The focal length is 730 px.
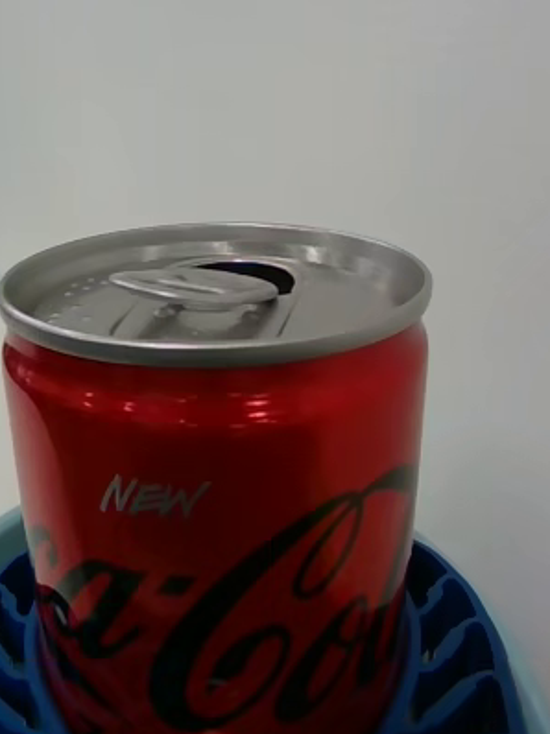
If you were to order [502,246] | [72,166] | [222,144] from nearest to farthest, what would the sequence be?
[502,246]
[222,144]
[72,166]

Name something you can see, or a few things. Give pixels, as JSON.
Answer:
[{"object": "can", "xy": [220, 528]}]

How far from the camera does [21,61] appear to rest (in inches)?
18.02

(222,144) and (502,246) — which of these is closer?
(502,246)

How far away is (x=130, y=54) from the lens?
1.190ft

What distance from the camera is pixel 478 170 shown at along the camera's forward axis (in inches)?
9.64

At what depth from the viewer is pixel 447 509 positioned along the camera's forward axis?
320 millimetres

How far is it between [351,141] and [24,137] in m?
0.311

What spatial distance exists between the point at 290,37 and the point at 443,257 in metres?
0.106

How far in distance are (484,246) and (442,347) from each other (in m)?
0.048

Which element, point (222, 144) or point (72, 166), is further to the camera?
point (72, 166)

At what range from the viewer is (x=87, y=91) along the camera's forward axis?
16.10 inches

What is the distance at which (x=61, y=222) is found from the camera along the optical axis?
0.500 metres

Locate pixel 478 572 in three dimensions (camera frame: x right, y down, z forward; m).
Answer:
(0.085, 0.086, 0.320)

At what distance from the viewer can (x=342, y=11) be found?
25.8 cm

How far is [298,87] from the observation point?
0.288 m

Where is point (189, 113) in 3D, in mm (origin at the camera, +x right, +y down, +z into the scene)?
(-42, -124, 344)

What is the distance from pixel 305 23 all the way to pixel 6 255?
418 millimetres
